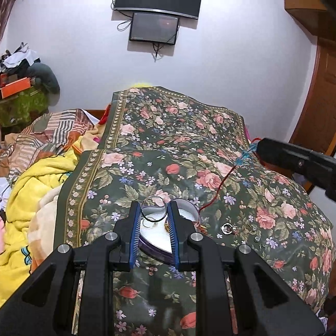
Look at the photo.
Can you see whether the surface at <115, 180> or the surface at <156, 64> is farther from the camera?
The surface at <156, 64> is more distant.
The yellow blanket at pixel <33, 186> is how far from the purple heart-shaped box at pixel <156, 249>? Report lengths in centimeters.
31.9 cm
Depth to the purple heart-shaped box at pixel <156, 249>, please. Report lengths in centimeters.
Close to 17.8 cm.
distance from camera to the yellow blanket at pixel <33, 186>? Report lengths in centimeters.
26.9 cm, roughly.
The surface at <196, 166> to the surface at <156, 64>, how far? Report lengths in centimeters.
I'd say 127.5 cm.
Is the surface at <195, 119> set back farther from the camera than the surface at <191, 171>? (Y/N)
Y
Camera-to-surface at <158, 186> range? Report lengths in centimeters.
The camera is 29.1 cm from the surface at <158, 186>.
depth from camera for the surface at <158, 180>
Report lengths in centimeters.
Depth: 30.0 cm.
